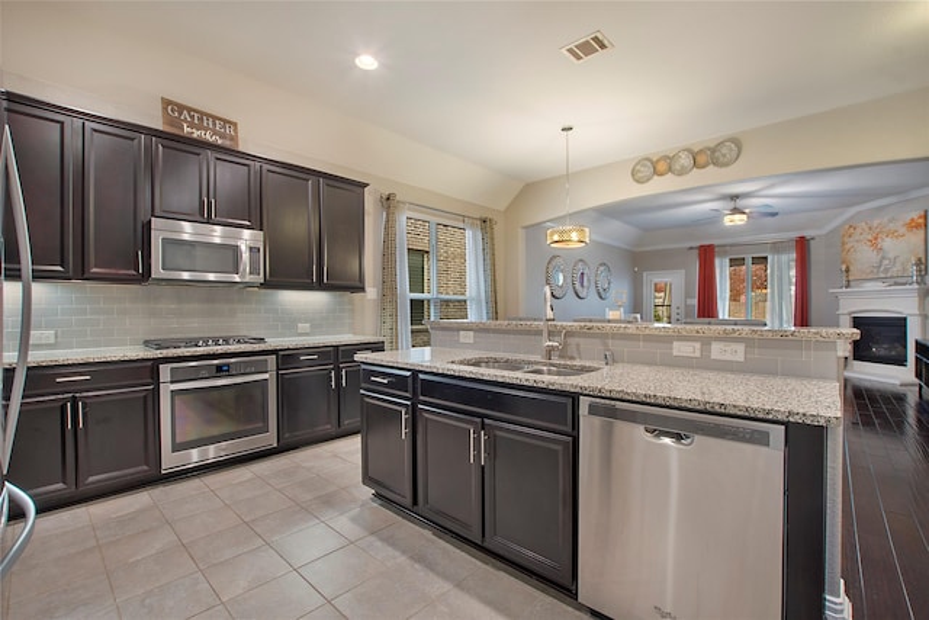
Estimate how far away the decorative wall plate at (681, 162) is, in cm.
475.4
